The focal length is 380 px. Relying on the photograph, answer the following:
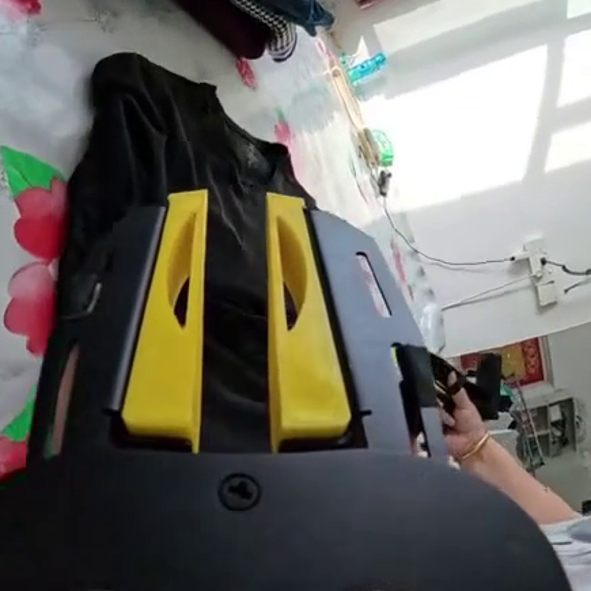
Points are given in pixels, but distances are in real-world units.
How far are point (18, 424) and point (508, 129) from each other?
2077 mm

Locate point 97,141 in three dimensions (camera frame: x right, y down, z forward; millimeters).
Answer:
(-162, -120, 266)

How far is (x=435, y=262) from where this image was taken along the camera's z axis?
187.5cm

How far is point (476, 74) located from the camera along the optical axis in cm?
163.7

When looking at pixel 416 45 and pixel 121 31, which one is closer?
pixel 121 31

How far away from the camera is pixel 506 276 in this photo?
174.6cm

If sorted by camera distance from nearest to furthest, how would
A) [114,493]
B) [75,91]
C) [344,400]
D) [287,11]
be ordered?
[114,493], [344,400], [75,91], [287,11]

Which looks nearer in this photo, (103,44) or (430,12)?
(103,44)

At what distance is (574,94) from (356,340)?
2158mm

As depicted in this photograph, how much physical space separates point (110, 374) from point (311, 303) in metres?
0.05

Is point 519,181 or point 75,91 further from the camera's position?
point 519,181

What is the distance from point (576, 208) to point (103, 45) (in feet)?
6.57

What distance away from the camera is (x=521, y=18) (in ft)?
4.81

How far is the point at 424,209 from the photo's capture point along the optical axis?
186.2 cm

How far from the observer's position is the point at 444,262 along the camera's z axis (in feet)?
6.10

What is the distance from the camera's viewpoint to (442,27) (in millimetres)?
1650

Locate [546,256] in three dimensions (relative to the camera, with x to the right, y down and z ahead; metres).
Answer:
(1.209, -0.122, 1.643)

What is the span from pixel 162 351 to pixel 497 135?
203.9cm

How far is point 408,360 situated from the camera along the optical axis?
82 mm

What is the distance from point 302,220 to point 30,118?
24.7 cm

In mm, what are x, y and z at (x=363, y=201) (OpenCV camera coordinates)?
(242, -319, 1306)

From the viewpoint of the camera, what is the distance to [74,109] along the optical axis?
0.838 ft

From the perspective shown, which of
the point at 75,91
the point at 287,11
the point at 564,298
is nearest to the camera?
the point at 75,91
